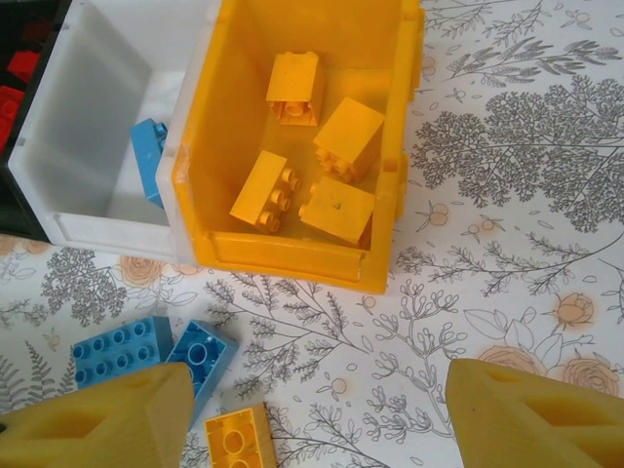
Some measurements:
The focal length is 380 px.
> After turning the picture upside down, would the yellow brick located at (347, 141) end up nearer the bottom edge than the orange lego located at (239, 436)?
yes
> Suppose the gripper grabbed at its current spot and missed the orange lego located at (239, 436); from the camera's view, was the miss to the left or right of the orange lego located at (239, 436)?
right
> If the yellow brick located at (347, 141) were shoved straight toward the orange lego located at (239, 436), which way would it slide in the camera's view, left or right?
left
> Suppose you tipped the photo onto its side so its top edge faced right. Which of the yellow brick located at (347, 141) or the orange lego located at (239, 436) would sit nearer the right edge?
the yellow brick
